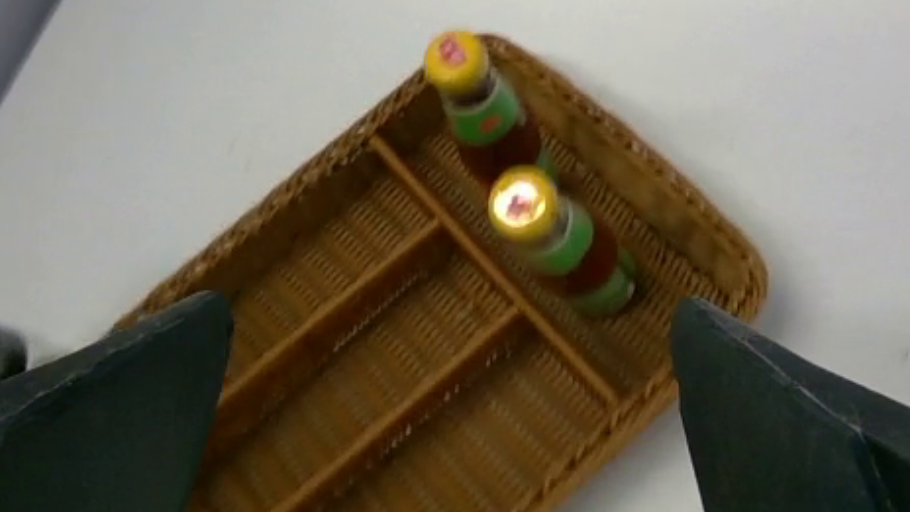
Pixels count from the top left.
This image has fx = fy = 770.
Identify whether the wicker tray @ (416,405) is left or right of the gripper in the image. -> My answer: left.
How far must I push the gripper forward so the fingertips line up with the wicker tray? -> 13.6 centimetres more.
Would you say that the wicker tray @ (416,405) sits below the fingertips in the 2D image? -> Yes.
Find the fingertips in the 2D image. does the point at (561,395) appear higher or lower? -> The point at (561,395) is lower in the 2D image.
